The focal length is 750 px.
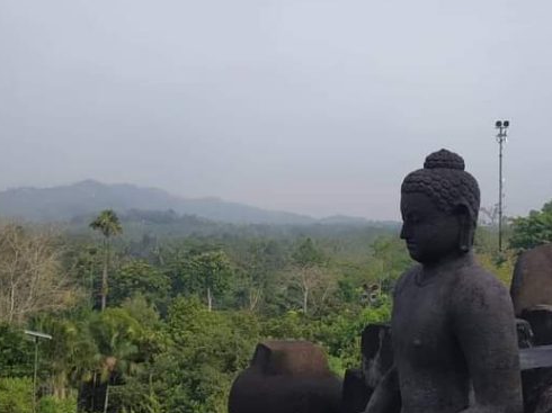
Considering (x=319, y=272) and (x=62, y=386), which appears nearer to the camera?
(x=62, y=386)

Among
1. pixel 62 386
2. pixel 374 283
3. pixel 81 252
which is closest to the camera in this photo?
pixel 62 386

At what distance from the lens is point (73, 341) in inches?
1188

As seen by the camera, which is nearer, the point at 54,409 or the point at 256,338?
the point at 54,409

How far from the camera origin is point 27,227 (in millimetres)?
40445

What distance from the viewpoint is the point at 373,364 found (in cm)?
396

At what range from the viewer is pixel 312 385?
5.00m

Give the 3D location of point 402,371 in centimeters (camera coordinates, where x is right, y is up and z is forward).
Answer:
(51, -67, 298)

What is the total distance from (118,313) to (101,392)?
134 inches

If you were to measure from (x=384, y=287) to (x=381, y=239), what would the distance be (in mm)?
21856

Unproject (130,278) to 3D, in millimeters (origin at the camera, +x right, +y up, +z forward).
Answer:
(-10515, -5359, 57306)

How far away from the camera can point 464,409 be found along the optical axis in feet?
9.03

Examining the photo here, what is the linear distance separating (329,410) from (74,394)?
27246 mm

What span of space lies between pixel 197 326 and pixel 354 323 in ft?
23.3

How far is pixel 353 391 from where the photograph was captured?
439cm

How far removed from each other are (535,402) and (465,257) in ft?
2.04

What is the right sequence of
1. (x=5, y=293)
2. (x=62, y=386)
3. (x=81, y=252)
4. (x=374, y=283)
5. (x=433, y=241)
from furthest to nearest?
(x=81, y=252), (x=374, y=283), (x=5, y=293), (x=62, y=386), (x=433, y=241)

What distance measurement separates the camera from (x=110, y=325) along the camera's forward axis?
3205cm

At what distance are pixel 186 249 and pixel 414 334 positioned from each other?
76.7 meters

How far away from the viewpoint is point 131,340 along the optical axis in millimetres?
32206

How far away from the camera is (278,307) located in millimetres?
52050

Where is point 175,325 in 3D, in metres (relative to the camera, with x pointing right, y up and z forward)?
(-4.42, -5.38, 34.61)

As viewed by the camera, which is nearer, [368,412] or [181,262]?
[368,412]
